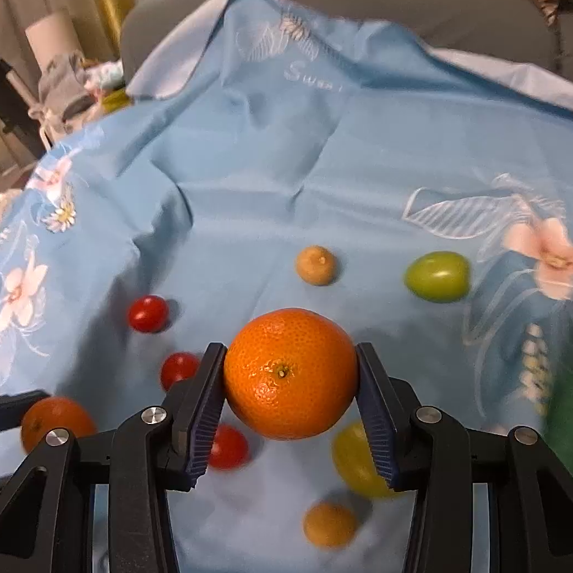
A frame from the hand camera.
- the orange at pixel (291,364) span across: 4.2 cm
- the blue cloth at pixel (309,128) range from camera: 32.7 cm
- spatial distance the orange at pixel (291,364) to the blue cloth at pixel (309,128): 28.6 cm
